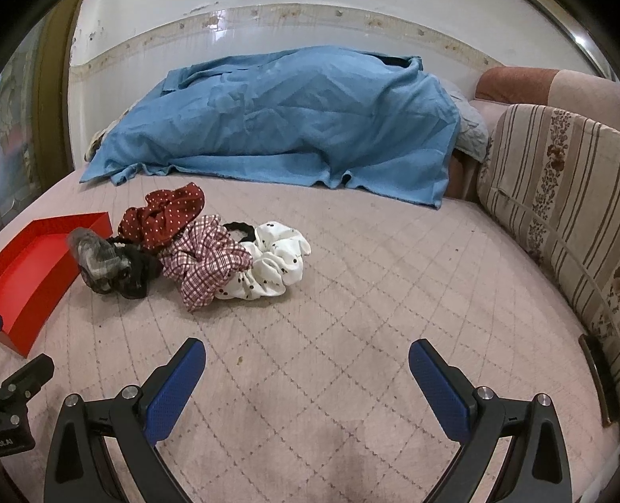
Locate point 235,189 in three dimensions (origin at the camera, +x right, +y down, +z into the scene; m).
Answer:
(-0.138, -0.117, 0.429)

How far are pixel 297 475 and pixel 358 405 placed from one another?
63 millimetres

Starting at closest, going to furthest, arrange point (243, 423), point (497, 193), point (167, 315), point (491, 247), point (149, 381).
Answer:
point (149, 381) → point (243, 423) → point (167, 315) → point (491, 247) → point (497, 193)

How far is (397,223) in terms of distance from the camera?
371mm

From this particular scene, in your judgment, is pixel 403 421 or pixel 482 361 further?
pixel 482 361

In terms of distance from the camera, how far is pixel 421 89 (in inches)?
17.73

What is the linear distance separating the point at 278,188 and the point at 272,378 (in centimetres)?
35.8

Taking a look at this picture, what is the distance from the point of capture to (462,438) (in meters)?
0.05

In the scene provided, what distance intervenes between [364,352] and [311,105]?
482mm

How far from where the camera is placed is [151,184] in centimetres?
44.1

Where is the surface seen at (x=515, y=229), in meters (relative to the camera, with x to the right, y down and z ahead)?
(0.465, -0.060, 0.406)

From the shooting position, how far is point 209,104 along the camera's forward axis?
474 millimetres

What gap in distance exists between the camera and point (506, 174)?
0.41m

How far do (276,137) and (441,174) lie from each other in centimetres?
37.6

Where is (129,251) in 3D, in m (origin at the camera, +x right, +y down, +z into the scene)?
(-0.157, -0.003, 0.170)

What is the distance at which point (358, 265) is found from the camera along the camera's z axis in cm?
26.8

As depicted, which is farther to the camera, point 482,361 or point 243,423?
point 482,361

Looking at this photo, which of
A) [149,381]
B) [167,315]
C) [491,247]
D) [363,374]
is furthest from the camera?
[491,247]

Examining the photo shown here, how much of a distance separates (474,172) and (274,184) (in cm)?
54.3

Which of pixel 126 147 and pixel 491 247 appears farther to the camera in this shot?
pixel 126 147

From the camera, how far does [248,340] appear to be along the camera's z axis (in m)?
0.17

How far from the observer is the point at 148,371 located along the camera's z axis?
133 millimetres

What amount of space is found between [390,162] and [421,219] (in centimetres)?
18.7
